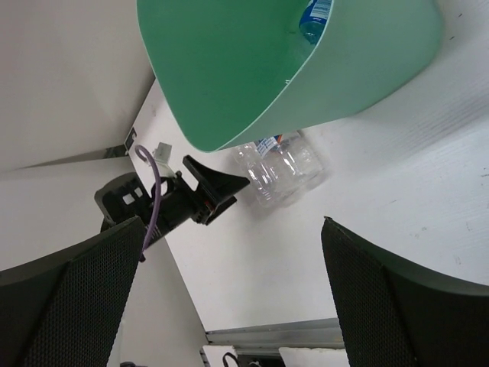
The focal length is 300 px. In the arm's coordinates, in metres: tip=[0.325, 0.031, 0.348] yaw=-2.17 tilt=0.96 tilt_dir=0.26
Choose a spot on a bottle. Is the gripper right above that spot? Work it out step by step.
Bottle: at (313, 21)
Going straight down, the gripper lands at: (439, 143)
Error right in the image ≈ -0.169 m
Error up in the image ≈ 0.151 m
Image right, in the arm's axes = (cos(yaw), sin(yaw)) = (cos(-2.17), sin(-2.17)) = (-0.564, -0.826)
Image up, in the arm's axes = (-sin(yaw), cos(yaw)) = (0.826, -0.564)
Move = error right × image right + error up × image up = -0.169 × (-0.564, -0.826) + 0.151 × (0.826, -0.564) = (0.220, 0.054) m
New position = tip + move = (0.325, 0.031) + (0.220, 0.054) = (0.545, 0.085) m
Length of the move = √(0.220² + 0.054²) = 0.227 m
Lined up (within 0.02 m)? 0.227 ≥ 0.02, so no
